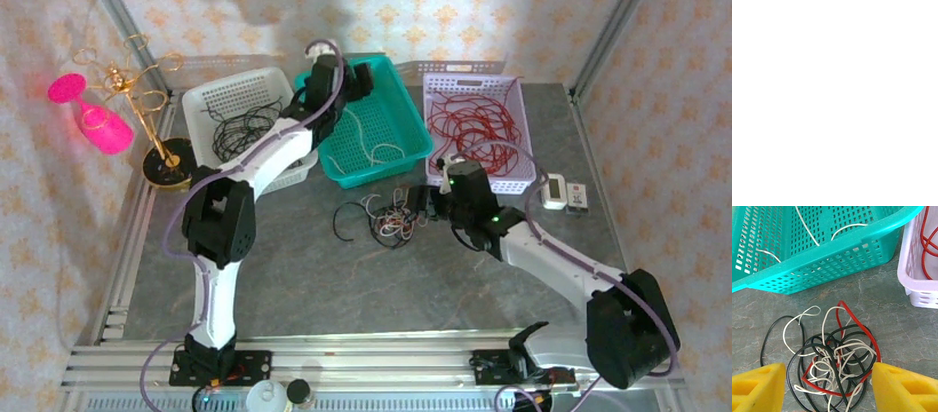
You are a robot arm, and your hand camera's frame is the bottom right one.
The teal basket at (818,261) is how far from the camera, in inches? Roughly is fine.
6 inches
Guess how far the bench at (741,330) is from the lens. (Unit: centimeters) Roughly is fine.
32 centimeters
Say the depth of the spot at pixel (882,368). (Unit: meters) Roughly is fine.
0.08 meters
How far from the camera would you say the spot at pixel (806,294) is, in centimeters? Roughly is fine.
29 centimeters
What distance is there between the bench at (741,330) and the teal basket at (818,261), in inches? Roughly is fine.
10 inches
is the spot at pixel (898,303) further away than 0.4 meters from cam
no
